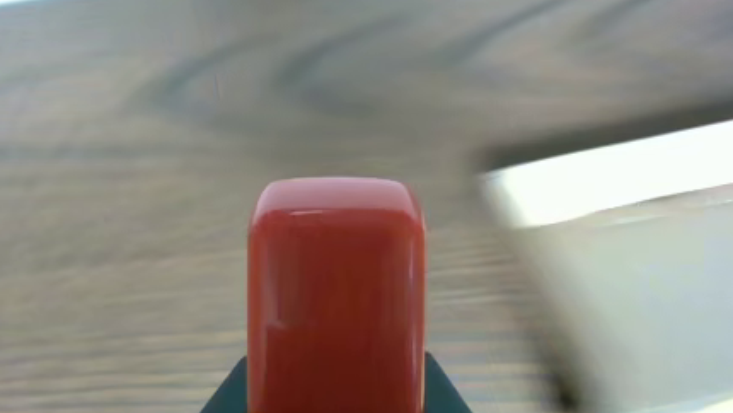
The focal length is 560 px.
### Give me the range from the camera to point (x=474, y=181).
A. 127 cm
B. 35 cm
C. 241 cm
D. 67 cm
B

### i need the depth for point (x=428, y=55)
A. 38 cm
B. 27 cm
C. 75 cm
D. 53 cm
A

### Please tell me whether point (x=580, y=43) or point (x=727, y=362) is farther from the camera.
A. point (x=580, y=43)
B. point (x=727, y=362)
A

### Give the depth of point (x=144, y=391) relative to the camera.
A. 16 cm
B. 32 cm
B

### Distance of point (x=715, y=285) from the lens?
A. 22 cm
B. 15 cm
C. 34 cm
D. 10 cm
C

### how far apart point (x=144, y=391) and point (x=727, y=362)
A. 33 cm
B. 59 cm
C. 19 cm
A

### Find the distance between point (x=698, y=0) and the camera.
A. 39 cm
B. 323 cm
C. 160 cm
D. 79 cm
A

